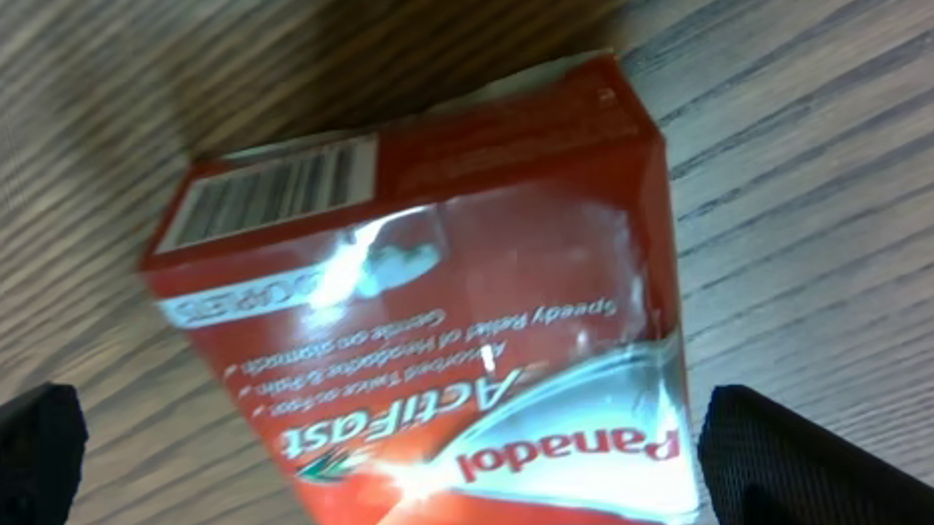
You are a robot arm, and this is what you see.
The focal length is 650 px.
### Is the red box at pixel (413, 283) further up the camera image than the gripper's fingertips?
yes

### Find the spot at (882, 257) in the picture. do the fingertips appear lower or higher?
lower

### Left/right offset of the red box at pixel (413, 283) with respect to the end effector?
right by 0.004 m

